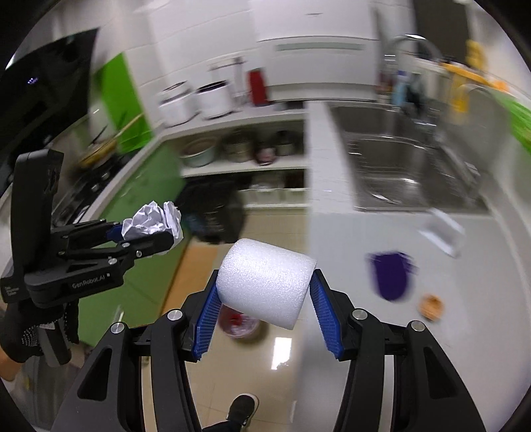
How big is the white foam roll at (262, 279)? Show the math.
Real size ≈ 4.0 cm
Edge pixels: (251, 315), (274, 246)
Size in the image = √((274 − 251)² + (315 − 246)²) = 73 px
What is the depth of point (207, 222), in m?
1.28
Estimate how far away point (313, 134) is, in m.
0.59
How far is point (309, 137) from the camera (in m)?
0.57
